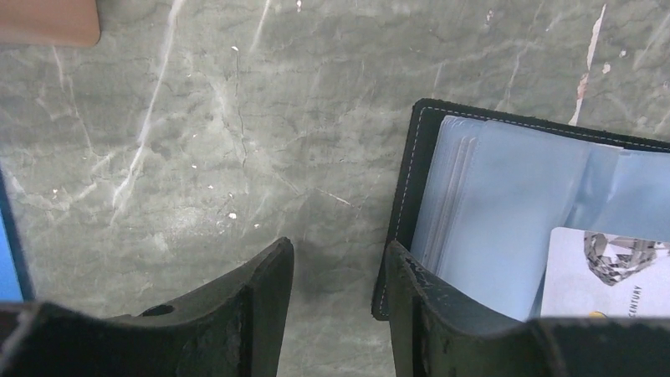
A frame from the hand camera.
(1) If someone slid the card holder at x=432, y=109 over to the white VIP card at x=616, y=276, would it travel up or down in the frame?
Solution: Down.
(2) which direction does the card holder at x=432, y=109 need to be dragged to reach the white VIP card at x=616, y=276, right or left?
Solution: Right.
